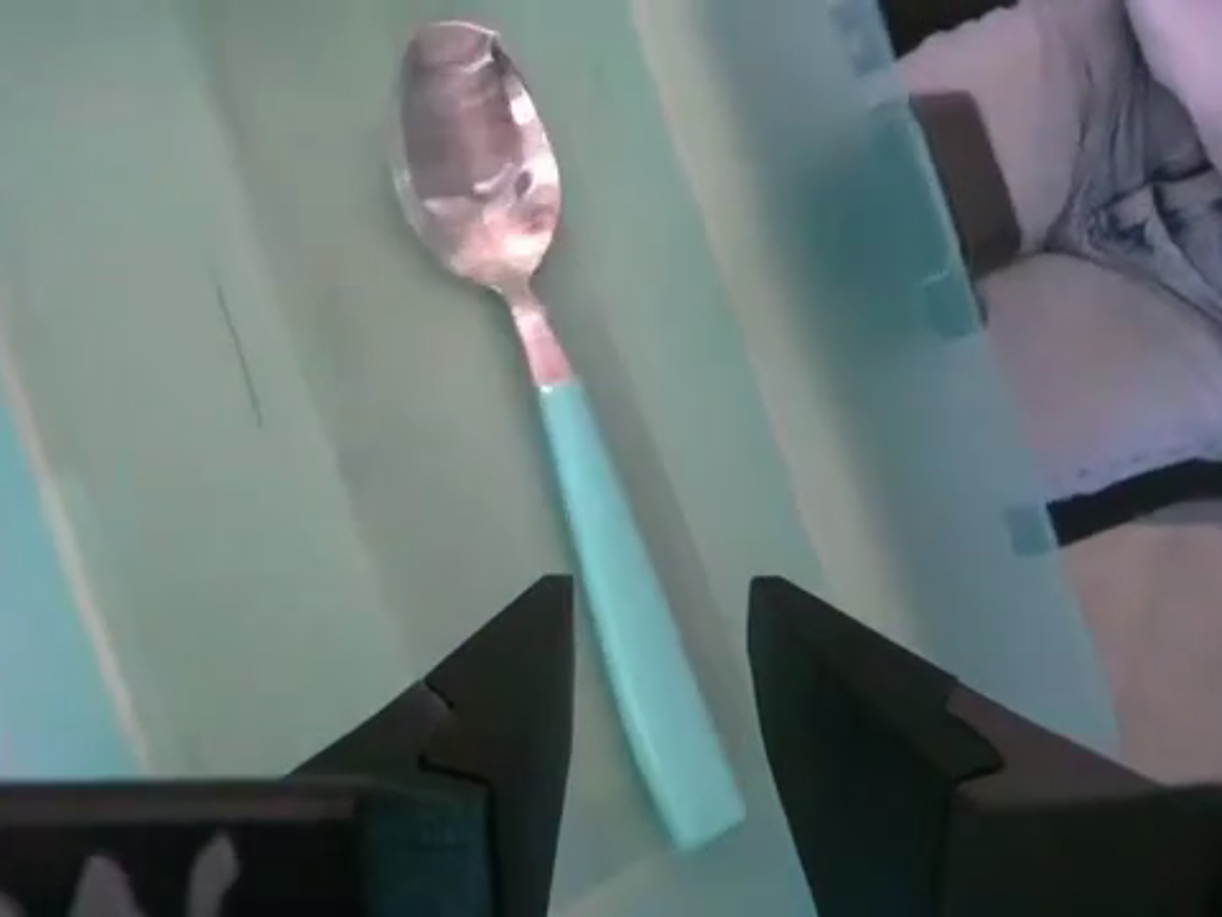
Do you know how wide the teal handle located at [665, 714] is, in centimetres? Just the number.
1.7
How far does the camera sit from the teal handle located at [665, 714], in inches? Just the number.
7.0
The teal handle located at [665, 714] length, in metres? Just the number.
0.105
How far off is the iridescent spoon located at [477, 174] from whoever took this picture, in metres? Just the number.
0.177
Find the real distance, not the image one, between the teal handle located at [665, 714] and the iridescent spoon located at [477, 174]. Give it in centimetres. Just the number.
12.4
